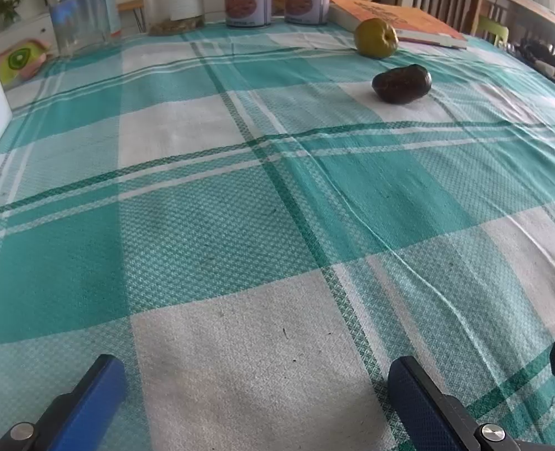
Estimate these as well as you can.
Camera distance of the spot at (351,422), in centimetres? Approx. 9.6 cm
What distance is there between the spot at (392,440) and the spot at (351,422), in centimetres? Approx. 1.6 cm
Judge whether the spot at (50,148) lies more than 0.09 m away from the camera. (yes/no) Yes
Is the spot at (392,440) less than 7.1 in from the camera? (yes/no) Yes
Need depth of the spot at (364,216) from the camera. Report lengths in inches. Approx. 6.4 in
